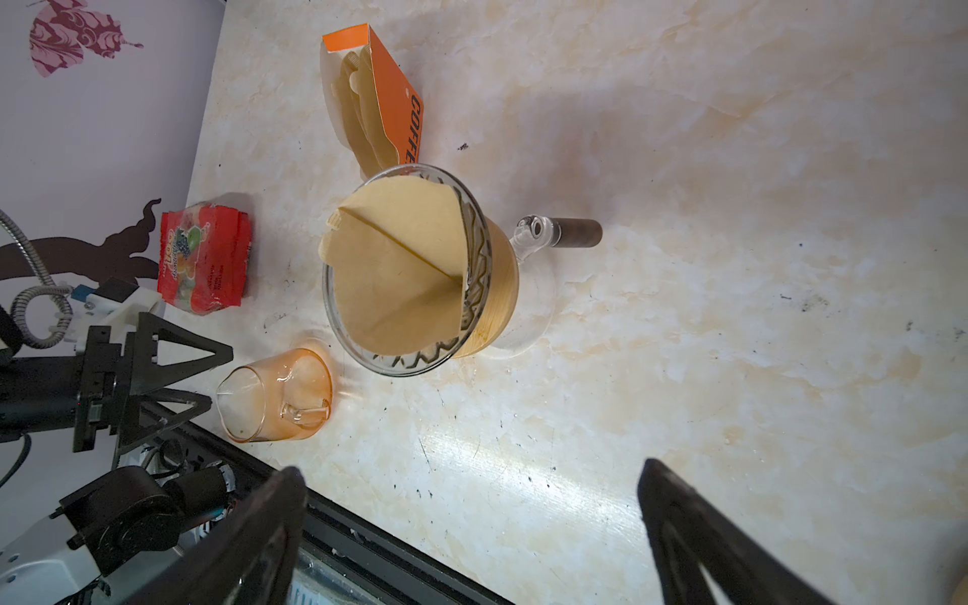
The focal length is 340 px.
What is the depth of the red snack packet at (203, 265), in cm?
46.1
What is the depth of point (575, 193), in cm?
33.0
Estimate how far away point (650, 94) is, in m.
0.312
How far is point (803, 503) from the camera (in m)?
0.242
